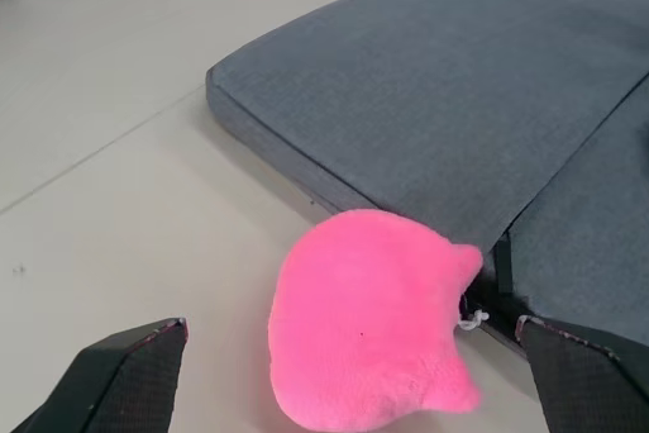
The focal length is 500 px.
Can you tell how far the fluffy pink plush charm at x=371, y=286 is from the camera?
It's 0.207 metres away.
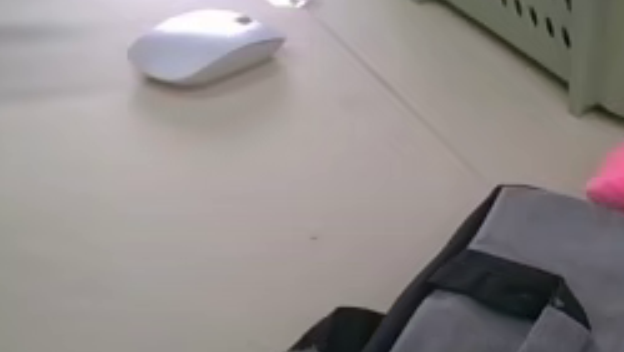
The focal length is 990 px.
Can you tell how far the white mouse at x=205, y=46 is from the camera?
It's 0.613 metres away.
